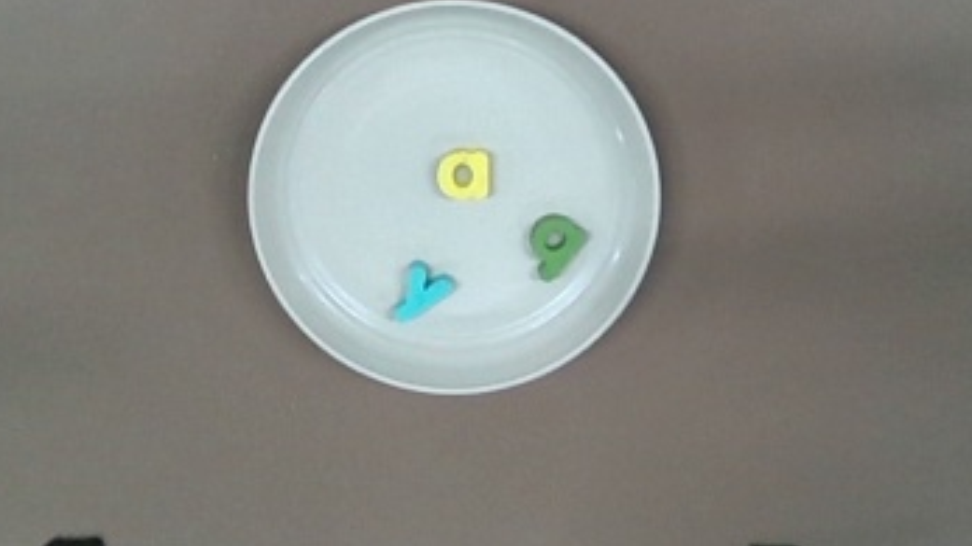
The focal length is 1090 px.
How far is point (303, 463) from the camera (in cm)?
58.9
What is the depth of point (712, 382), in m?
0.581
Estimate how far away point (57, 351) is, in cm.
56.9
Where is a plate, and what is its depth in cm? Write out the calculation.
Pixel: (455, 197)
Edge pixels: (250, 197), (659, 197)
Size in the image = 659 - 250 = 409 px
Physical size ≈ 19.8 cm
Depth = focal length · physical size / size in the image = 1090 · 19.8 / 409 = 52.8 cm
